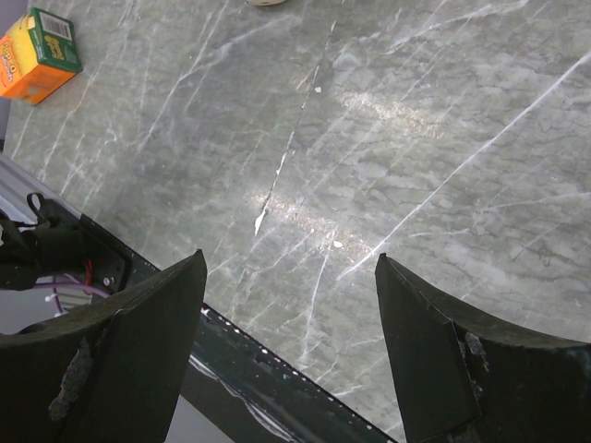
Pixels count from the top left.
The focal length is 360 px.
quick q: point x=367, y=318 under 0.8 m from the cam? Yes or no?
Yes
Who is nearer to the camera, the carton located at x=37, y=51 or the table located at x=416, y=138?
The table
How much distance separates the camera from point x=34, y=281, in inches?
About 16.7 in
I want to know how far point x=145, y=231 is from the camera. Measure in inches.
About 17.5 in
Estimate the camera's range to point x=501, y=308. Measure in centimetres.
About 27.3 cm
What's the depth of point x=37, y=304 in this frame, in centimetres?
About 55.8 cm
